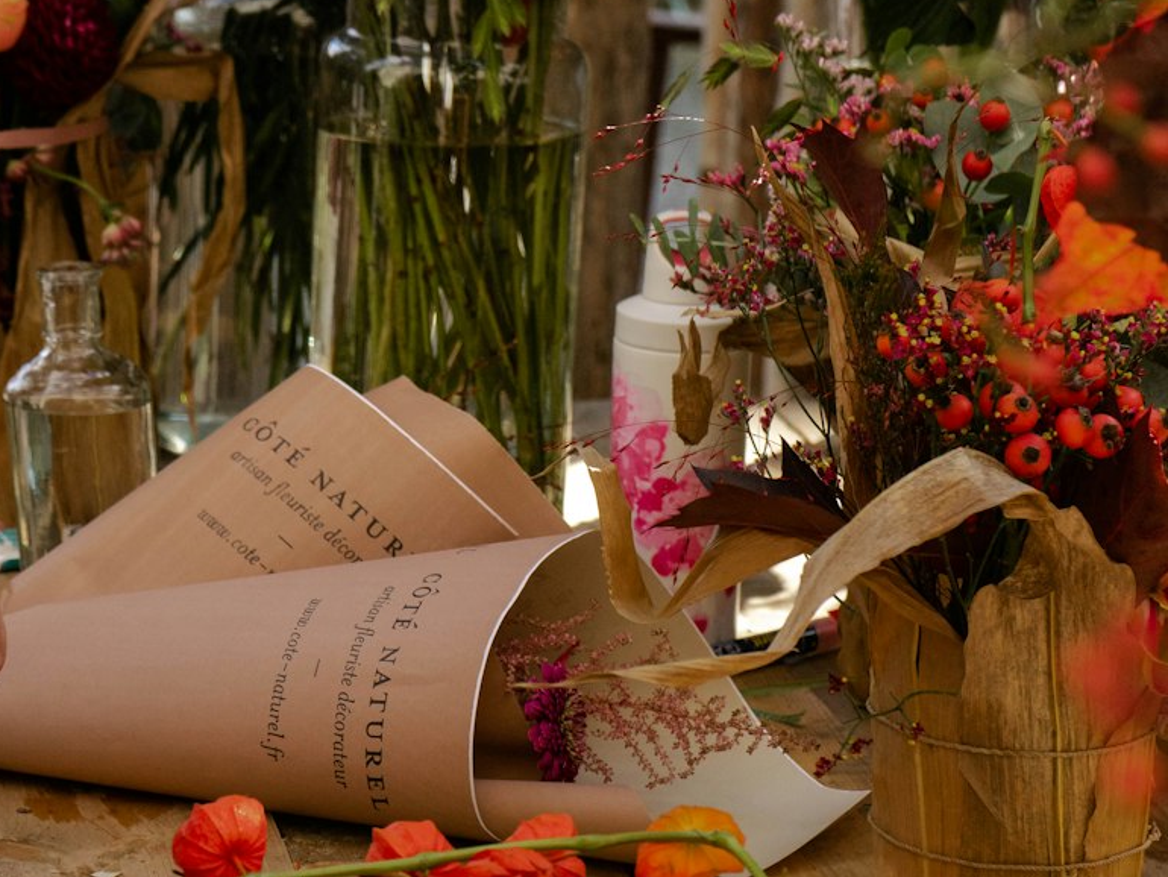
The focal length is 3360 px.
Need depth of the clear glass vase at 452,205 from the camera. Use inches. That's 77.4 inches.
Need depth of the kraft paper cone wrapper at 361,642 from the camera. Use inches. That's 62.3 inches.
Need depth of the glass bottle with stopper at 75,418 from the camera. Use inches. That's 76.3 inches.
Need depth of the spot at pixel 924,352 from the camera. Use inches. That's 54.8 inches.
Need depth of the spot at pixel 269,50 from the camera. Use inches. That's 87.9 inches.
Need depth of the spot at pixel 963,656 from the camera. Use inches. That's 56.1 inches.
